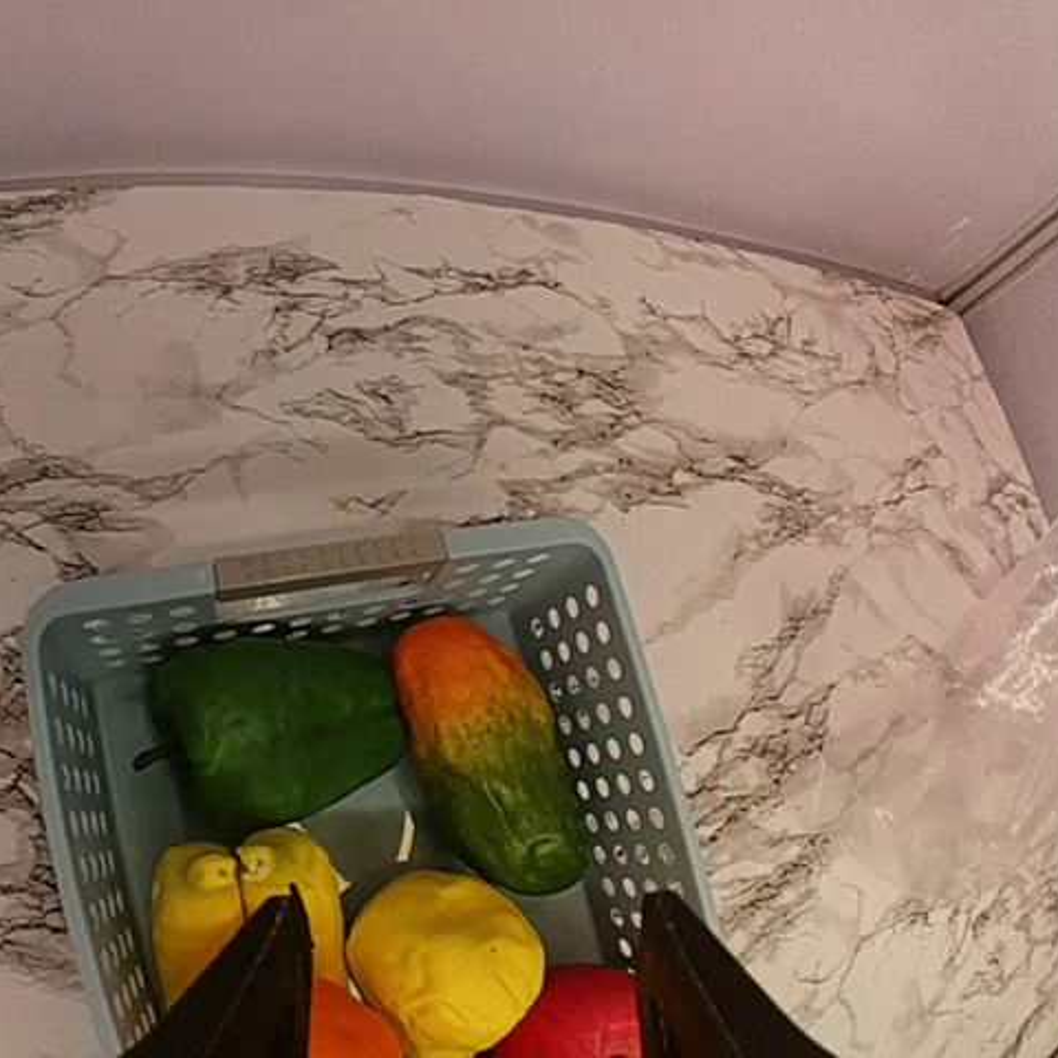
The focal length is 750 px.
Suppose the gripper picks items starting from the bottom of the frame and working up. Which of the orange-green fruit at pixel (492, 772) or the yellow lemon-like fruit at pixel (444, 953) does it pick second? the orange-green fruit
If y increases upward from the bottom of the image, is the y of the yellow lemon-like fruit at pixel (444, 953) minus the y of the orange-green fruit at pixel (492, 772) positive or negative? negative
